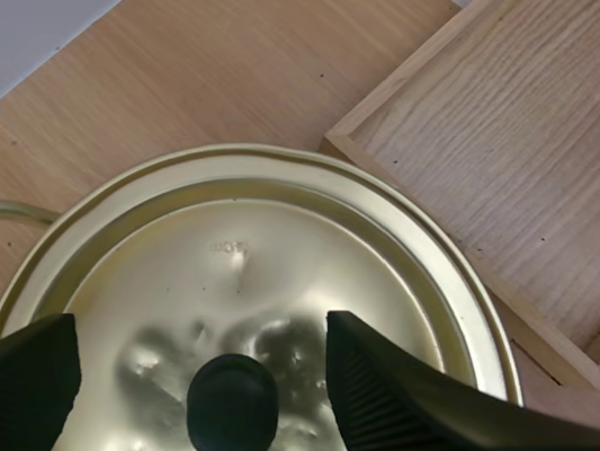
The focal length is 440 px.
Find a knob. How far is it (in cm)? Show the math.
Location: (231, 409)
Opposite edges: (187, 410), (278, 410)
Size in pixels = 278 - 187 = 91 px
Actual size ≈ 2.3 cm
Depth = focal length × actual size / size in pixels = 440 × 2.3 / 91 = 11.1 cm
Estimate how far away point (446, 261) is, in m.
0.14
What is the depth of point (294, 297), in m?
0.14
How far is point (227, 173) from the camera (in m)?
0.15
